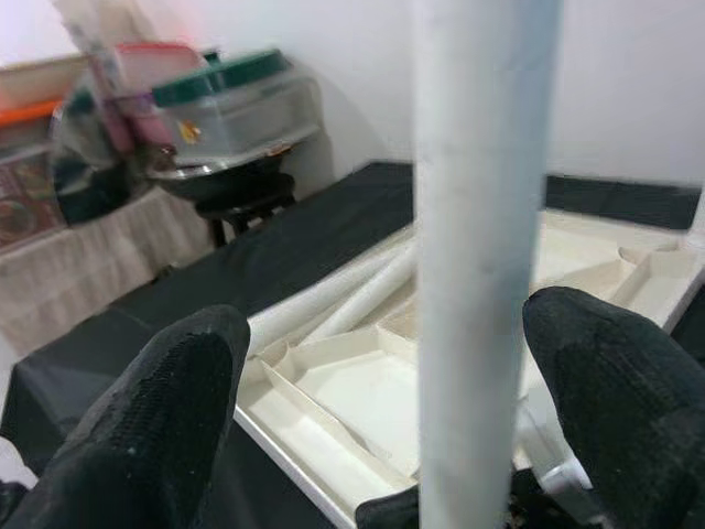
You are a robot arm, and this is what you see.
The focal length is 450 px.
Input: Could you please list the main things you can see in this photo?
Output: I can see white poles, a white plastic piece with divided sections, a black-covered surface, a black stool, a metal dish, plastic containers and two dark gripper fingers.
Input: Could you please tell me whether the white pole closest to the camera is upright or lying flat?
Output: The white pole closest to the camera is upright.
Input: Which is the more faraway one, pixel [162, 254] or the leg located at [478, 266]?
Output: pixel [162, 254]
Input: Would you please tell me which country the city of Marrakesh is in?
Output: Morocco
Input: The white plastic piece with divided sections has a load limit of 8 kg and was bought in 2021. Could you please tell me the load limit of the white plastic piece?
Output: 8 kg
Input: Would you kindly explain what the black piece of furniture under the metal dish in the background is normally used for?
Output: It is a stool, which is normally used for sitting on.
Input: What's the depth of pixel [499, 446] in this frame?
Output: approx. 125 mm
